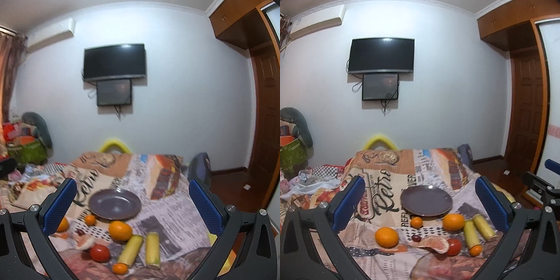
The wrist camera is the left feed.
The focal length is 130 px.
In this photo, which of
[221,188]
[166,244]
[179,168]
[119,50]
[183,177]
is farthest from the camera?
[221,188]

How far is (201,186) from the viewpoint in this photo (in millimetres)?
97

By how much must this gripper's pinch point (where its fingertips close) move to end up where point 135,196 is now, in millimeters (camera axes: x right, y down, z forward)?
(-9, 188, 368)

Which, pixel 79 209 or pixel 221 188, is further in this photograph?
pixel 221 188

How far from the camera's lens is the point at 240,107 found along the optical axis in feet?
4.947

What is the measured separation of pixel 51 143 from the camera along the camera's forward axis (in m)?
1.488

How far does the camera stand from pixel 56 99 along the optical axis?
4.691 ft

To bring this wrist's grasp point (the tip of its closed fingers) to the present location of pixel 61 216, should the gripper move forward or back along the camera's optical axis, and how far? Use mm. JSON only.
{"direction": "back", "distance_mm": 54}

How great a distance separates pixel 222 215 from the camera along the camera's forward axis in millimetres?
63

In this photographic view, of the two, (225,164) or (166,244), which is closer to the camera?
(166,244)

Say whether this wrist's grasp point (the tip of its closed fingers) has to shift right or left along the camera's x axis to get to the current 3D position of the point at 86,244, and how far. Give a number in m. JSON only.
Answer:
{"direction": "left", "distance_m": 0.111}

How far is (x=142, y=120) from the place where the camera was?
1.528 meters

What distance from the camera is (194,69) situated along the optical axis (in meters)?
1.398

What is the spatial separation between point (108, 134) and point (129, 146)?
0.283 meters

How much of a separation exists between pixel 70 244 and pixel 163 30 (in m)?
2.036

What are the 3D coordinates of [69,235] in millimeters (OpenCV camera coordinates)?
(-201, 280, 274)

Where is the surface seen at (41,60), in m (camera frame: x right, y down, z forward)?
(-1.422, -1.189, 1.282)

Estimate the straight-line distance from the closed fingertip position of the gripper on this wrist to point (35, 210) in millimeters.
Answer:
94

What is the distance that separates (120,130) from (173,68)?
99.1 cm

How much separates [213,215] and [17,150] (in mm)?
1812

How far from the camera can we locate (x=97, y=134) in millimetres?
1551

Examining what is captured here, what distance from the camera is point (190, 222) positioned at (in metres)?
0.355

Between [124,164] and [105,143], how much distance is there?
86.3cm

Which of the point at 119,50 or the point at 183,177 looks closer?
the point at 183,177

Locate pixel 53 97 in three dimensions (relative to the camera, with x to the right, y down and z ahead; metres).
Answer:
(-1.136, -0.572, 1.421)

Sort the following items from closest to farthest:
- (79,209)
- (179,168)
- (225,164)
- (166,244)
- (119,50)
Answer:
1. (166,244)
2. (79,209)
3. (179,168)
4. (119,50)
5. (225,164)

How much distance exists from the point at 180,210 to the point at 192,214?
50 millimetres
